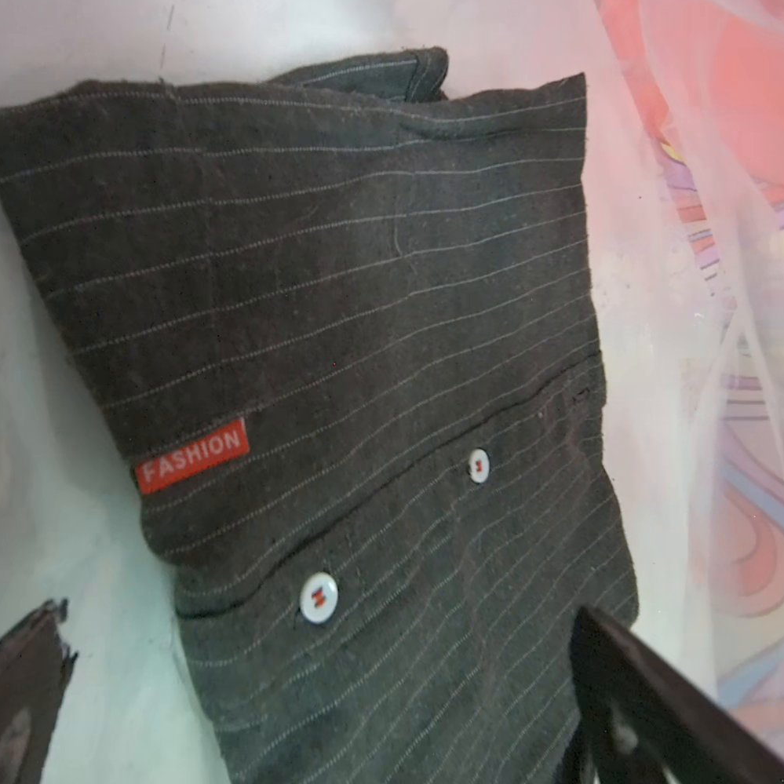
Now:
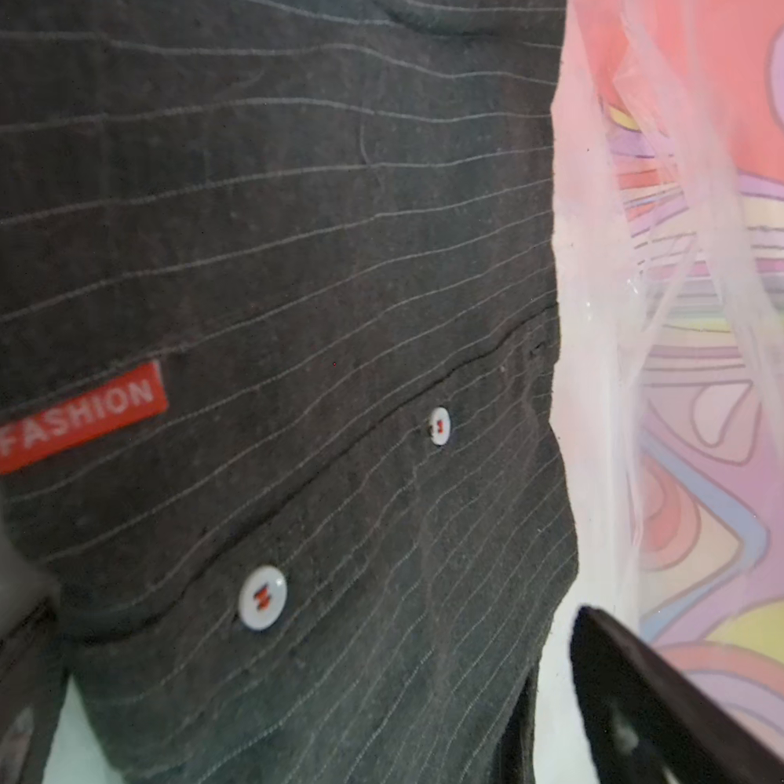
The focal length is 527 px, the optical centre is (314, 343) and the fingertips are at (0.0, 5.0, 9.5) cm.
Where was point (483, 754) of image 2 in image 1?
[538, 780]
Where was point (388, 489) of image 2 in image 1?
[427, 518]
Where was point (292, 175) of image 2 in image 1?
[339, 276]
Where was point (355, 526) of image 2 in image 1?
[396, 547]
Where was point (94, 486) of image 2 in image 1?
[200, 504]
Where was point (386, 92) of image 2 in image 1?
[417, 198]
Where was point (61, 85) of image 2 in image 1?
[184, 237]
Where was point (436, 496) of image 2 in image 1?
[478, 528]
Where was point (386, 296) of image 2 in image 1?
[421, 358]
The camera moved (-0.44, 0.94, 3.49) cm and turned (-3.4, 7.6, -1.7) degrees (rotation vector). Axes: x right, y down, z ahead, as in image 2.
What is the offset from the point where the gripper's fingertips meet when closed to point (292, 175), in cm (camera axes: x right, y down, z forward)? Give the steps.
In image 1: (339, 276)
Lens distortion: small
Corrected for the turn = (339, 276) rotated by (3.4, -7.6, 1.7) degrees = (271, 243)
Parallax in y = 243 - 175 = 68 px
Pixels from centre = 243 - 343 = -100 px
Depth = (focal length * move down - pixels from centre * move ahead) / parallax = (527 * 0.94 - (-100) * 3.49) / 68 = (495.38 - (-349)) / 68 = 844.38 / 68 = 12.4 cm
Right of the camera ≈ -0.5 cm
Down from the camera ≈ -3.7 cm
From the fingertips = (right, down, depth) - fingertips = (-0.5, -3.7, 12.4) - (0.0, 5.0, 9.5) = (-0.5, -8.7, 2.9) cm
Would closing now pinch that exact spot? no
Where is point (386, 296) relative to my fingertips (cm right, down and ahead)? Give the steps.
In image 1: (421, 358)
Lens distortion: small, but non-square pixels can throw off triangulation
Depth ≈ 15.9 cm
Right of the camera = (x - centre x) * depth / focal length = (386 - 314) * 15.9 / 527 = 2.2 cm
Down from the camera = (y - centre y) * depth / focal length = (296 - 343) * 15.9 / 527 = -1.4 cm
From the fingertips = (right, down, depth) - fingertips = (2.2, -1.4, 15.9) - (0.0, 5.0, 9.5) = (2.2, -6.4, 6.4) cm
Would closing now pinch that exact spot? no
